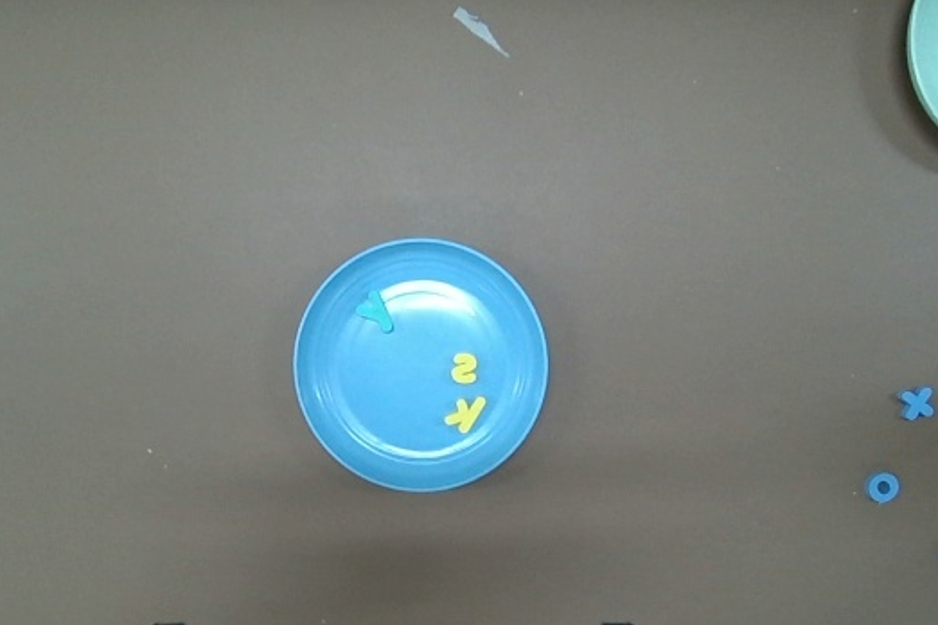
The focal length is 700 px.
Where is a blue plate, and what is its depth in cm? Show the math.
Pixel: (421, 345)
Endpoints: (331, 275), (509, 453)
Size in the image = √((509 − 331)² + (453 − 275)²) = 252 px
True size ≈ 19.7 cm
Distance = focal length × true size / size in the image = 700 × 19.7 / 252 = 54.7 cm
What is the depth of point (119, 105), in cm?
54.5
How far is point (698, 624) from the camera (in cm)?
58.3
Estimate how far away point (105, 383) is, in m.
0.56
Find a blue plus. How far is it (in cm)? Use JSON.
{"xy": [915, 399], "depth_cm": 56.4}
